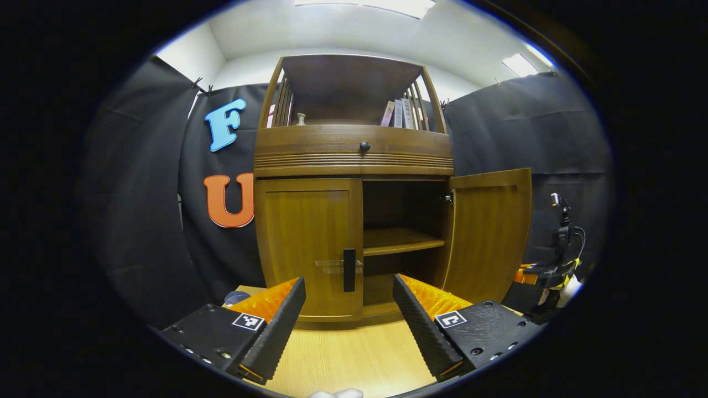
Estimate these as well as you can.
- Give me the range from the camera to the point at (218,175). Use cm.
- I'd estimate 68.7cm.
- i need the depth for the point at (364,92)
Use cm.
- 66.5cm or so.
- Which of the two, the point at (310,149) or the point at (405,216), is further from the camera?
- The point at (405,216).
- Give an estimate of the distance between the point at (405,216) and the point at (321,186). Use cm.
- Best guess: 50.9cm.
